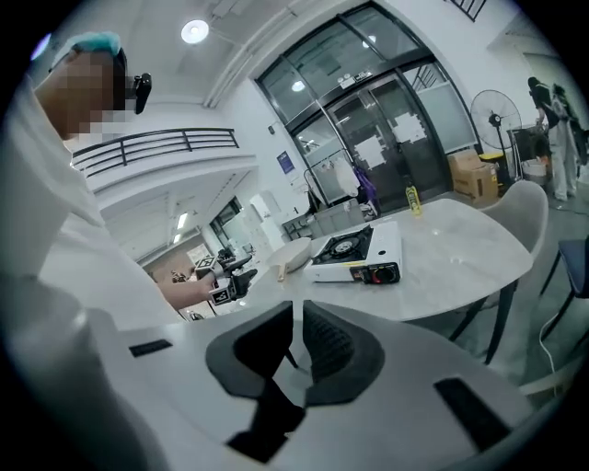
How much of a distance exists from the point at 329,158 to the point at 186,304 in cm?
296.8

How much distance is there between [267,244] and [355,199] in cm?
255.5

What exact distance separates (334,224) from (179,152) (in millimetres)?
3334

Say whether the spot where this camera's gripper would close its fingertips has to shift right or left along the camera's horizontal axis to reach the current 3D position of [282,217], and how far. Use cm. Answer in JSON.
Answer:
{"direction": "left", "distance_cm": 41.0}

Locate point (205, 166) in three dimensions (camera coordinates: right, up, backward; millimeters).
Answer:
(-1798, 1300, -2259)

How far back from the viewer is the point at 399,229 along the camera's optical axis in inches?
21.69

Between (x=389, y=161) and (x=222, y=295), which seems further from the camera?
(x=389, y=161)

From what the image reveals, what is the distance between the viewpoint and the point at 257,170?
334.9 cm

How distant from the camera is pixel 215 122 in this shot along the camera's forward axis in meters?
2.74

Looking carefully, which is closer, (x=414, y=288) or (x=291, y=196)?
(x=414, y=288)

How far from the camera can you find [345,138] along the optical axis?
2.36m

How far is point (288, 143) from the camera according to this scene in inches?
106.02

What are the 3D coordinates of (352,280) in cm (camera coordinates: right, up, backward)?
(17.1, -14.8, -41.4)

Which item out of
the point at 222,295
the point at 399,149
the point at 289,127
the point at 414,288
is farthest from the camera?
the point at 289,127

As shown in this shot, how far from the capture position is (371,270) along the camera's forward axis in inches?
13.81

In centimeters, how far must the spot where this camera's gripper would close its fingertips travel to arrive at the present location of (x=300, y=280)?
53.4

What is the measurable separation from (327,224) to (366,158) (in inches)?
59.82

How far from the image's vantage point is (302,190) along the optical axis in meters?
3.01

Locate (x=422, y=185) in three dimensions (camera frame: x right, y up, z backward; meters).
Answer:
(2.356, 0.917, -2.029)

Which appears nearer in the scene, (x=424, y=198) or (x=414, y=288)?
(x=414, y=288)

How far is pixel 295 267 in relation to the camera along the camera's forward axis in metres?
0.72

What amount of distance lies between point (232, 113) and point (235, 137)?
72.7cm

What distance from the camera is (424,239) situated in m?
0.40

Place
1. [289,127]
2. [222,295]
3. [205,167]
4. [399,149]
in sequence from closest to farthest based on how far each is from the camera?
[222,295] → [399,149] → [205,167] → [289,127]

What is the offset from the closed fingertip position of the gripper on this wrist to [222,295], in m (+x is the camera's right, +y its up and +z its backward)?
(-0.211, -0.125, -0.245)

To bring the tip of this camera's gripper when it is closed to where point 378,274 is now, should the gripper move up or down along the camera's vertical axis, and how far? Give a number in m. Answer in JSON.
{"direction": "down", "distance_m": 0.059}

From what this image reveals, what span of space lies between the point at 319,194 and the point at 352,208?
996mm
